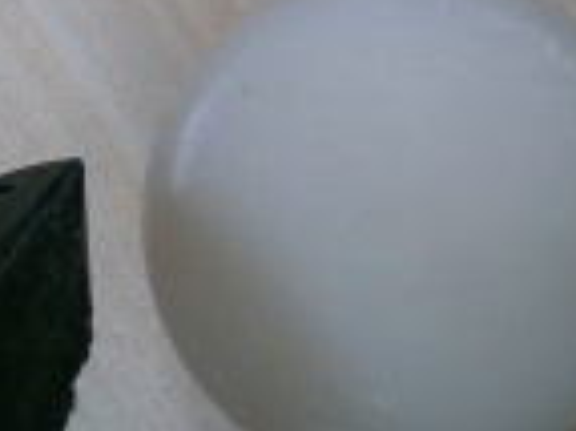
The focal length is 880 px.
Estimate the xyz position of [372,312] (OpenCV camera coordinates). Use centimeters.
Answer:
(1.0, 1.1, 10.5)

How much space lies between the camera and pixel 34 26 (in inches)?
5.61

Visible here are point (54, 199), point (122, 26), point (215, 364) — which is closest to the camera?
point (54, 199)

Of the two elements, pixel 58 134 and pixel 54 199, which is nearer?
pixel 54 199

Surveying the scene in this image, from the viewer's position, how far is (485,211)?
0.340 ft

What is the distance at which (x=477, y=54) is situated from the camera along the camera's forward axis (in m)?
0.103

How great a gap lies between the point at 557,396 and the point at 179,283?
4.7 cm

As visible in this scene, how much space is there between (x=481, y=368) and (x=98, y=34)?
0.081 m

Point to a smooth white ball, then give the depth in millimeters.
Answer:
(400, 219), 104 millimeters

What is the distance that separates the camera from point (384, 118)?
104 millimetres

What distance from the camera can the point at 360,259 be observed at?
105 mm

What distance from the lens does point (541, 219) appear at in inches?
4.07

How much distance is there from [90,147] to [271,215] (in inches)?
1.93

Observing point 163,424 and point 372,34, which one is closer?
point 372,34

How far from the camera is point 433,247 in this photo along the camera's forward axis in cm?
10.4

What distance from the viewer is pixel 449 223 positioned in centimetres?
10.4

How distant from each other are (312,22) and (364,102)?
1.2cm

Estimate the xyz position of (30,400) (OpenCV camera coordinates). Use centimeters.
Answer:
(-2.3, 1.7, 8.2)
